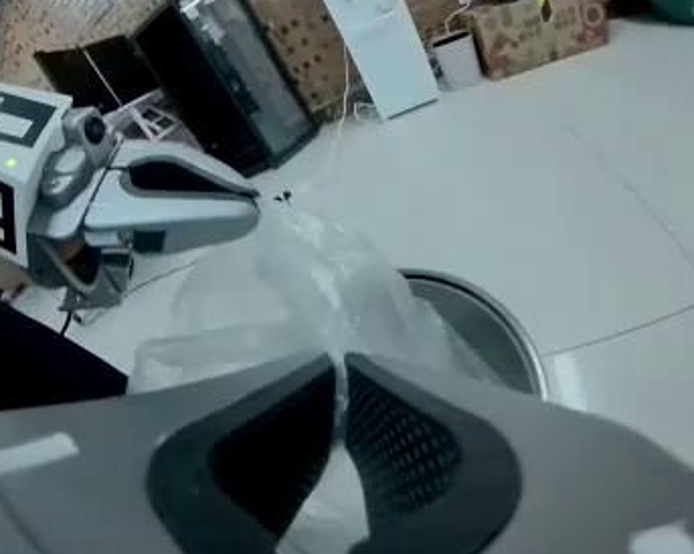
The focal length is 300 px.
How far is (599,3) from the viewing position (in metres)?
0.722

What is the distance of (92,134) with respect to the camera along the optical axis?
0.448 feet

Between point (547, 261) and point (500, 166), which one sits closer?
point (547, 261)

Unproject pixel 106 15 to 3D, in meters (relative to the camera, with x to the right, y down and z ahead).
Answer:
(-1.674, -1.664, 1.237)

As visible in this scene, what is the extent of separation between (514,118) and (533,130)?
12.2 cm

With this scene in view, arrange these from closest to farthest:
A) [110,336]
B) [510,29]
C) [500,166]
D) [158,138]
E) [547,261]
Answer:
[547,261] → [500,166] → [510,29] → [110,336] → [158,138]

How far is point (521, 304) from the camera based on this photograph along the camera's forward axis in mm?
503

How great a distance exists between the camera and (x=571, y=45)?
895 millimetres

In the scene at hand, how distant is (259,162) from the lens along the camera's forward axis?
5.369 ft

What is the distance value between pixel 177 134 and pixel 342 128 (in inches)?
43.18

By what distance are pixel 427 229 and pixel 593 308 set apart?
405mm

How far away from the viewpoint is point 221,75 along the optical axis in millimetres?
1251

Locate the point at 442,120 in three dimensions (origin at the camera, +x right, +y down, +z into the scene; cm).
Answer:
(38.5, -60.8, 106.9)

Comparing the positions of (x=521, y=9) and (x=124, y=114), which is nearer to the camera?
(x=521, y=9)

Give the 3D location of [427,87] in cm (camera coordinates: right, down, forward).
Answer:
(37.3, -83.5, 116.9)

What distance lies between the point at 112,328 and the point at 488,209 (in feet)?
5.108

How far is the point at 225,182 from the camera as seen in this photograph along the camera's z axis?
186mm

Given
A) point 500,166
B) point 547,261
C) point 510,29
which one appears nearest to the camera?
point 547,261

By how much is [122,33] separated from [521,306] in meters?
2.607

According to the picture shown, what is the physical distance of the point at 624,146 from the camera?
553 millimetres

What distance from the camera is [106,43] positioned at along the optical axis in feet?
4.017

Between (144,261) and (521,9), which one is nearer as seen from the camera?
(521,9)

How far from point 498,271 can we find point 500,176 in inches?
12.26
